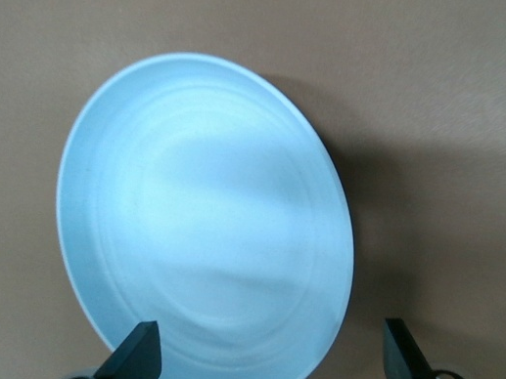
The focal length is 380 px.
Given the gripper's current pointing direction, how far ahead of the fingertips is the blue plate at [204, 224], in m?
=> 0.076
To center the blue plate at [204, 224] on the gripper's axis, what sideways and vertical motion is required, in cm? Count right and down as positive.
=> (-4.6, -2.9)
